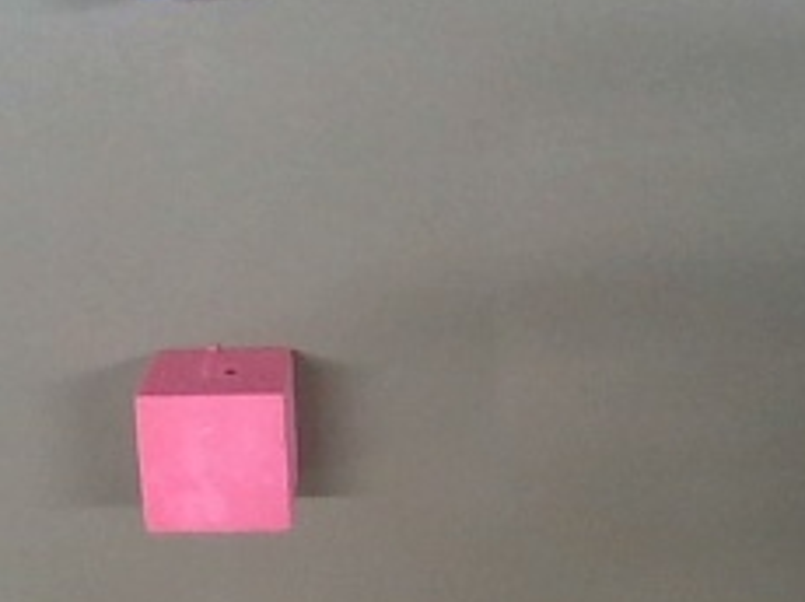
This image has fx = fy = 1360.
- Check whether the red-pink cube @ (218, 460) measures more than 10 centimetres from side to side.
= No
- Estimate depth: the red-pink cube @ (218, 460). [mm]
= 546
